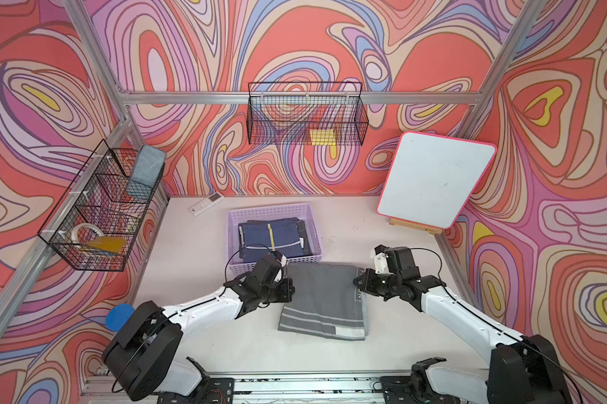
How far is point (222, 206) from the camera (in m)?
1.188
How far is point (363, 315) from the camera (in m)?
0.838
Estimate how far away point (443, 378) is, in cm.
60.0
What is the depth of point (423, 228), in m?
1.056
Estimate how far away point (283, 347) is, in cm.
82.7
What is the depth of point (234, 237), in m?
1.077
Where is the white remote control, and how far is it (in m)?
(212, 200), 1.191 m
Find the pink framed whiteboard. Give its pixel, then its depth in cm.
(431, 194), 98.5 cm
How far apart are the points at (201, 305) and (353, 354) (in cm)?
52.3
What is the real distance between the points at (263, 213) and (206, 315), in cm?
61.5
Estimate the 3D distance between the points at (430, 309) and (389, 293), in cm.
14.7
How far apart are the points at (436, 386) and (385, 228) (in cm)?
60.7
